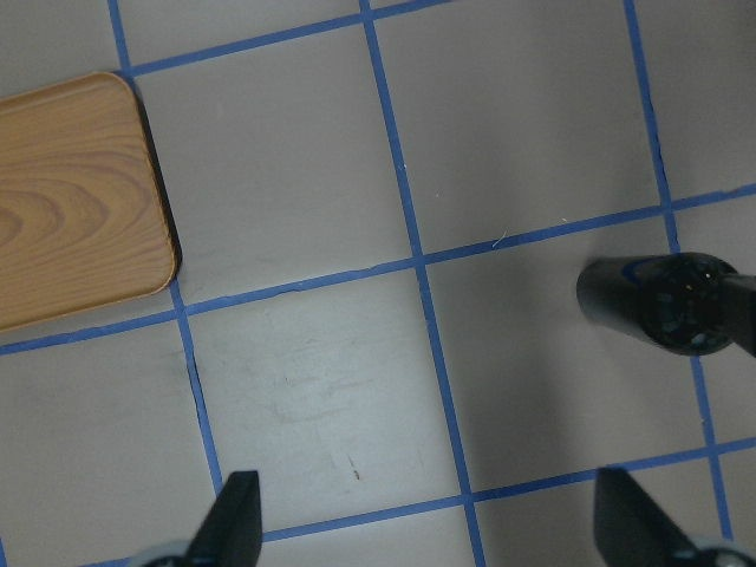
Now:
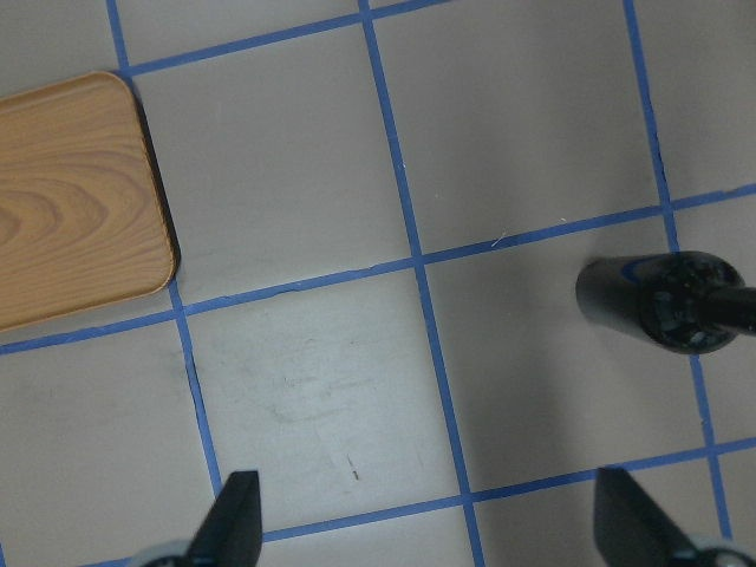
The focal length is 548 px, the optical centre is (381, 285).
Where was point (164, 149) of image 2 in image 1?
[166, 149]
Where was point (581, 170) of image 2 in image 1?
[582, 171]
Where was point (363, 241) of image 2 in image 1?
[364, 241]
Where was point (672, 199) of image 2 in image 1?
[673, 199]
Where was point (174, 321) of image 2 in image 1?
[175, 321]
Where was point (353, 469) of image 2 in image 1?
[354, 469]
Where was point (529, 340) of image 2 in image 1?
[530, 340]
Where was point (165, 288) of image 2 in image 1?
[167, 288]
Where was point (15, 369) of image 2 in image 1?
[17, 368]
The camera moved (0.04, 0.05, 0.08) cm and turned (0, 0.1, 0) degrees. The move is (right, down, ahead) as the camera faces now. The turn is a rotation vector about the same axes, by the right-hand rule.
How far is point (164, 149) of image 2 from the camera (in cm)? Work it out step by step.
Same point in image 1: (166, 149)
Lens distortion: small
Without the rotation = (166, 149) rotated by (0, -0.1, 0) degrees = (165, 149)
Disparity in x = 165 - 164 = 1 px, too small to triangulate
Depth ≈ 53.5 cm
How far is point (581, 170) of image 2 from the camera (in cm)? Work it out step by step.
Same point in image 1: (582, 171)
Lens distortion: small
Without the rotation = (582, 171) rotated by (0, -0.1, 0) degrees = (581, 171)
Disparity in y = 171 - 170 = 1 px, too small to triangulate
Depth ≈ 52.2 cm
